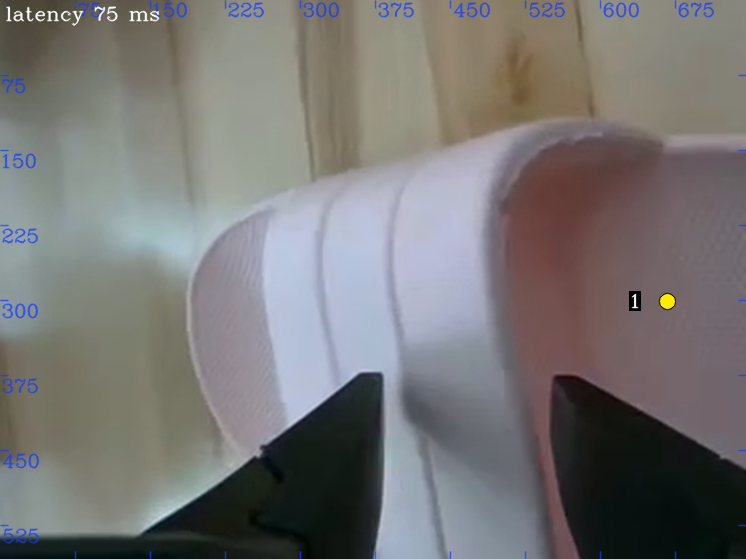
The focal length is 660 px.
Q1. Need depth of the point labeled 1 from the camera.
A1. 14.4 centimetres

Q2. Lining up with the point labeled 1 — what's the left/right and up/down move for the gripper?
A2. Right 4.6 centimetres and up 0.3 centimetres

